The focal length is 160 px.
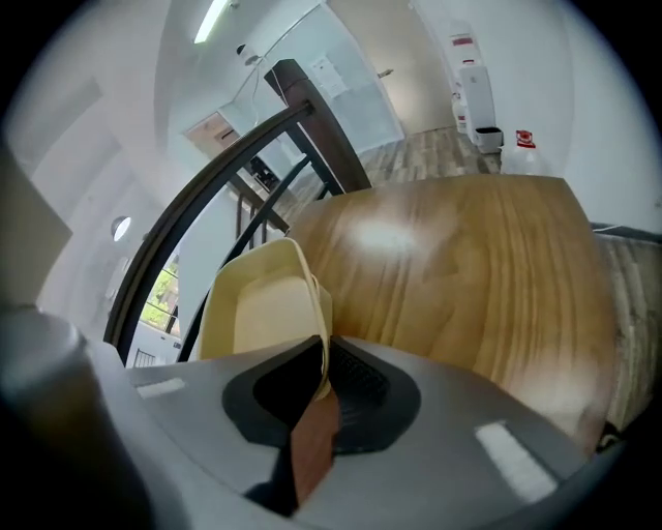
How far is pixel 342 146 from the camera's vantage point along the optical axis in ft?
2.690

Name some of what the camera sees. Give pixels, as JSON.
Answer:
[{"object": "held container", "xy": [259, 311]}]

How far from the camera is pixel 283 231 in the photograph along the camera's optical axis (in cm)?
211.6

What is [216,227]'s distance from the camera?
156.9cm

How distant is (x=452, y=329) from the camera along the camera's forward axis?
12.4cm

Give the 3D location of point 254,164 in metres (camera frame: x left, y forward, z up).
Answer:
(2.271, 4.061, 2.953)

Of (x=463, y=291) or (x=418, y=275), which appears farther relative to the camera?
(x=418, y=275)

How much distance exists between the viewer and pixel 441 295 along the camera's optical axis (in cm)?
14.7

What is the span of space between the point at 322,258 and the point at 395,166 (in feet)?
6.605

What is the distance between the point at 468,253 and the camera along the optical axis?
15.0 cm

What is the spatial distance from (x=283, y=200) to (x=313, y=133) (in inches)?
104.17

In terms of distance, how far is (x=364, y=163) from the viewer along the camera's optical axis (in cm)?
216.6

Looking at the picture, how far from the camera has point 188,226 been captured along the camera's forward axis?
351 mm

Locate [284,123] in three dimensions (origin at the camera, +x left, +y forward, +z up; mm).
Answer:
(196, 543, 603)

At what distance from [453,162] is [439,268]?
6.170 feet

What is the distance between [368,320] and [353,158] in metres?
1.032

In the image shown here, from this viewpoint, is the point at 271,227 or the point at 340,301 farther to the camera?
the point at 271,227

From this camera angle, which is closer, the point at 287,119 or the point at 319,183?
the point at 287,119
